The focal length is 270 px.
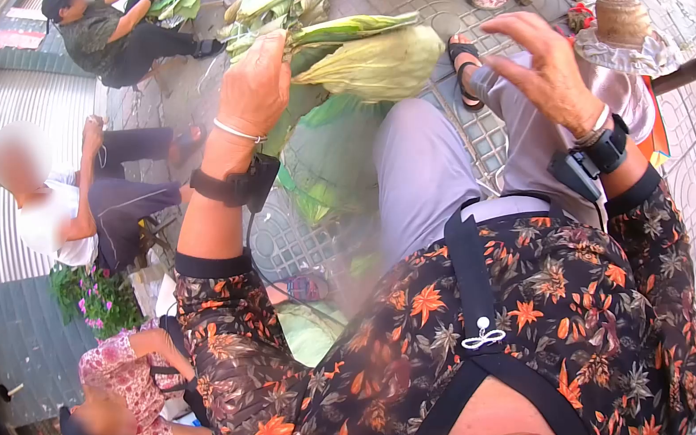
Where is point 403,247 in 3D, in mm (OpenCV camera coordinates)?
(82, 45, 400)

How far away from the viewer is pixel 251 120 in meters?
0.252

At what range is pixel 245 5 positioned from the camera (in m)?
0.706

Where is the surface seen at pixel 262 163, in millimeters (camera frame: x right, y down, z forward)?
(-101, -63, 304)

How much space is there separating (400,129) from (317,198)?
1.321ft

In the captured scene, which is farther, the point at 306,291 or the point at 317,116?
the point at 306,291

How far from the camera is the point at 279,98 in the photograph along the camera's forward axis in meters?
0.259

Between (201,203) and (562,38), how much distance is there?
0.395 metres

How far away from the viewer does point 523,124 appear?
291 mm

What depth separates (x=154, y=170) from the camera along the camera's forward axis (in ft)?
4.021

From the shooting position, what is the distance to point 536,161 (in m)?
0.287

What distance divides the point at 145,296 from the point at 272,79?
1514 millimetres

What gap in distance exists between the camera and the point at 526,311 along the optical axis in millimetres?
182

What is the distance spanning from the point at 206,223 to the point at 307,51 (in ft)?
0.846

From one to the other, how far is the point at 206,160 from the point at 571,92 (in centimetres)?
36.9

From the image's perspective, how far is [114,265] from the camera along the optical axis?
2.534 feet

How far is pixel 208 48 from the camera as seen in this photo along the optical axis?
37.10 inches

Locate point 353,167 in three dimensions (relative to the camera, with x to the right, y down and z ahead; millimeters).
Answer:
(15, -135, 725)

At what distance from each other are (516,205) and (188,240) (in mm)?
393
